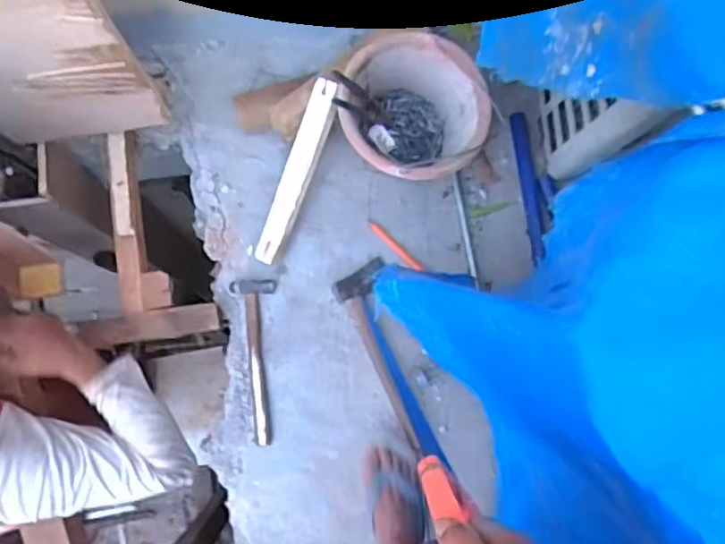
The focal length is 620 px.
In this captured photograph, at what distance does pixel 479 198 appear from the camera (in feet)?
3.842

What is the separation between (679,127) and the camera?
0.605 m

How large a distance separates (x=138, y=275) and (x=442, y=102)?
0.620 meters

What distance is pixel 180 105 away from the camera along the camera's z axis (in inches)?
46.38

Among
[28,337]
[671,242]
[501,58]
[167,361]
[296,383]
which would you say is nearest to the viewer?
[671,242]

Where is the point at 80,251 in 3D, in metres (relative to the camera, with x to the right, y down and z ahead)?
(-0.655, -0.047, 1.436)

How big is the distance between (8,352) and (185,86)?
58.3 centimetres

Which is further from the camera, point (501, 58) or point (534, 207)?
point (534, 207)

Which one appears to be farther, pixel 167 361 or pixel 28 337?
pixel 167 361

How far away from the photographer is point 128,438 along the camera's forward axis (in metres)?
0.905

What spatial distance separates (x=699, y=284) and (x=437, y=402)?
63.2cm

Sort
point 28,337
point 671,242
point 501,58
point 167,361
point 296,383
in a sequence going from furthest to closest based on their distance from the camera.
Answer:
point 167,361 → point 296,383 → point 501,58 → point 28,337 → point 671,242

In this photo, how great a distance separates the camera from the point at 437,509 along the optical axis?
1.631ft

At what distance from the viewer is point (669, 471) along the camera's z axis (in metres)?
0.505

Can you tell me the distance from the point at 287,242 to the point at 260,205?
3.35 inches

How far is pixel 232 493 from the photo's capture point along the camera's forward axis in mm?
1098

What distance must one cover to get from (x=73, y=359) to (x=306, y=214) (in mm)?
461

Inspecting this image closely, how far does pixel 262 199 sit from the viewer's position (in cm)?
112.6

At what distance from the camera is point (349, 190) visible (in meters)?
1.153

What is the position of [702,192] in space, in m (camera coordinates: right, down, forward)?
(0.305, -0.071, 0.555)

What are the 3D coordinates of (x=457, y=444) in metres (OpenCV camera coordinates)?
(0.168, 0.306, 1.100)

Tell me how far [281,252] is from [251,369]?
0.213m

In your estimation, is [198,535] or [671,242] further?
[198,535]
